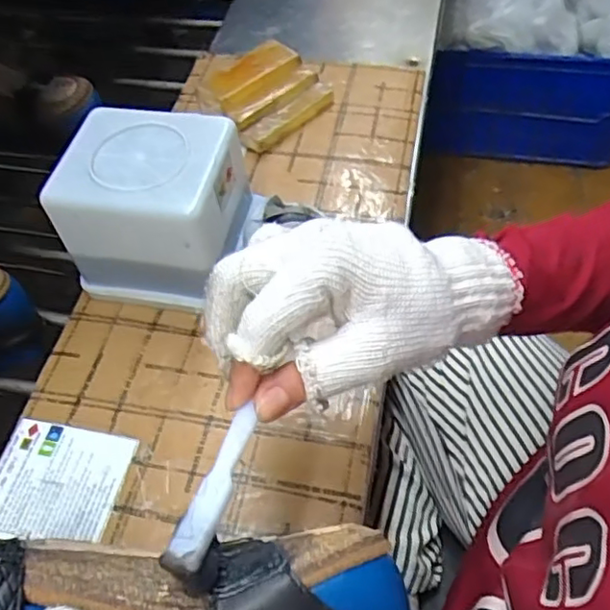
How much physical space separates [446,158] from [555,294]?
136.8 centimetres

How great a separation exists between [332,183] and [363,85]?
13.3 cm

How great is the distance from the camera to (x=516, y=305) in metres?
0.294

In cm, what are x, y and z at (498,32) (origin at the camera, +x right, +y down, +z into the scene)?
(43.2, -61.1, 137.7)

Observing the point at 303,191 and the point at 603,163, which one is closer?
the point at 303,191

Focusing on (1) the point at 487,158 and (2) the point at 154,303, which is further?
(1) the point at 487,158

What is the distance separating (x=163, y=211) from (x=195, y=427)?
0.140m

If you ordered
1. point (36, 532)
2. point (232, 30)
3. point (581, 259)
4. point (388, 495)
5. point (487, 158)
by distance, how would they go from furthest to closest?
point (487, 158) → point (232, 30) → point (388, 495) → point (36, 532) → point (581, 259)

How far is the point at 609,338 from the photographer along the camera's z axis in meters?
0.241

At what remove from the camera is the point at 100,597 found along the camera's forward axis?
21.1cm

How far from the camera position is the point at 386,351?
263 millimetres

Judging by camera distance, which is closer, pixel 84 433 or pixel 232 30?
pixel 84 433

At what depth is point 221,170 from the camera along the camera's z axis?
39.9cm

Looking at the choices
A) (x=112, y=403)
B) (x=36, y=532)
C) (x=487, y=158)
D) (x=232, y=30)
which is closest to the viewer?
(x=36, y=532)

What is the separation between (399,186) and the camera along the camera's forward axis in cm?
52.0

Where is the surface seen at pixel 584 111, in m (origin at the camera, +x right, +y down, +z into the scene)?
(0.683, -0.472, 1.508)

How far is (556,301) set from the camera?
31.5 centimetres

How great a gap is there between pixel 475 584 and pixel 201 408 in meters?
0.199

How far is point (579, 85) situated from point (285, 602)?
4.977ft

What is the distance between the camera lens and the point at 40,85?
614mm

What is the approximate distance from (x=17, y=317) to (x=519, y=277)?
0.373m

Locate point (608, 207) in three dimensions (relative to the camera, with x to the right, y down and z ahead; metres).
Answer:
(0.176, -0.056, 0.359)

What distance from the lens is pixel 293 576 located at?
22.1 centimetres
